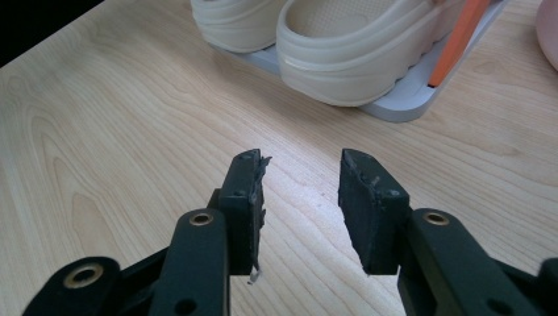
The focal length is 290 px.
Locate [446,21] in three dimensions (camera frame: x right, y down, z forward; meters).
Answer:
(0.120, -0.097, 0.202)

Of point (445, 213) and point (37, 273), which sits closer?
point (445, 213)

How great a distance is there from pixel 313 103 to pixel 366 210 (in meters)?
0.161

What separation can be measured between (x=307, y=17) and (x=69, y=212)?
24.0 cm

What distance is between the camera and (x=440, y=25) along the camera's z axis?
0.198 meters

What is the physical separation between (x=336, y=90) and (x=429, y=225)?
13.0 cm

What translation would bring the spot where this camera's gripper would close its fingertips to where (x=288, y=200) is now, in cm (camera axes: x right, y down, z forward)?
(-0.2, 2.2, 7.6)

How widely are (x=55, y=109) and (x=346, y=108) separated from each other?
1.032ft

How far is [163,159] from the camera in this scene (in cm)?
23.5

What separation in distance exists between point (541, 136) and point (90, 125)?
365 mm

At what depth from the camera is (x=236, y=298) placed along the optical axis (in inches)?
6.46

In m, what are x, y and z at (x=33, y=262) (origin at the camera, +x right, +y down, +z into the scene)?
(-0.183, 0.078, 0.212)

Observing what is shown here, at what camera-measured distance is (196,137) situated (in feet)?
0.787

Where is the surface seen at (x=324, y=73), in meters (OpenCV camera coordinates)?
(0.028, -0.052, 0.175)

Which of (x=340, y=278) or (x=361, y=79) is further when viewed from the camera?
(x=361, y=79)

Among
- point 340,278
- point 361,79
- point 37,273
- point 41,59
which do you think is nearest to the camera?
point 340,278

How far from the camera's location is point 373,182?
0.259ft

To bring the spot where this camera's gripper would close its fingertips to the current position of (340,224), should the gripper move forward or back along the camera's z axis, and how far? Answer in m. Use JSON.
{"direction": "forward", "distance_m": 0.060}

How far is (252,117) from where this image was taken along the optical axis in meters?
0.236

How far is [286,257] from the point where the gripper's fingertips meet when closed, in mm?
78

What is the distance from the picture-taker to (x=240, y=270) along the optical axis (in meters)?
0.078

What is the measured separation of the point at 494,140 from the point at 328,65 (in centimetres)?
11.4

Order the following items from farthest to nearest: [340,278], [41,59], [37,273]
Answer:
1. [41,59]
2. [37,273]
3. [340,278]

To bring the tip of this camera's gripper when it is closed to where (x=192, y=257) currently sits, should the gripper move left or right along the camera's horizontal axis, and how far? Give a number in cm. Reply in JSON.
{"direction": "left", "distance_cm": 2.6}

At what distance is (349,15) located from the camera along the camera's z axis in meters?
0.209

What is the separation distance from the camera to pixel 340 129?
8.22 inches

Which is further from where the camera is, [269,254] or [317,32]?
[317,32]
